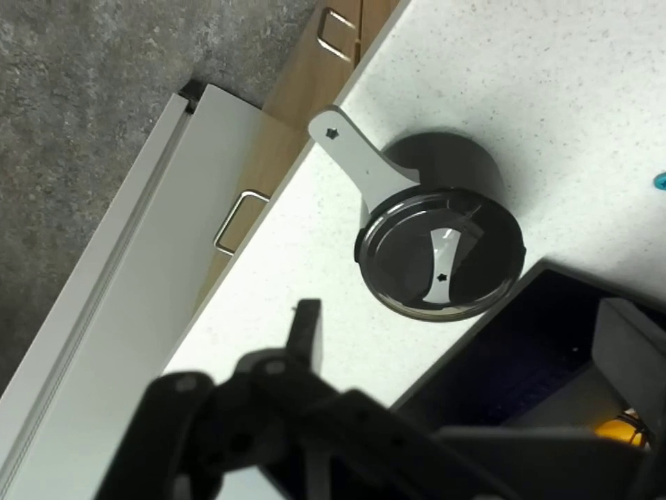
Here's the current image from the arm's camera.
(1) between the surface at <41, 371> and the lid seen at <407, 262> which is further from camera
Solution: the surface at <41, 371>
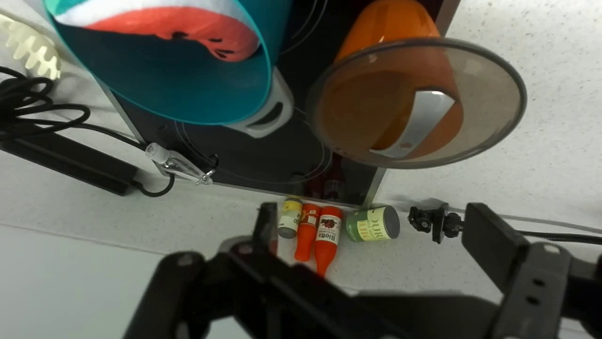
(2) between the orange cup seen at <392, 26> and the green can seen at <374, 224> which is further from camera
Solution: the green can
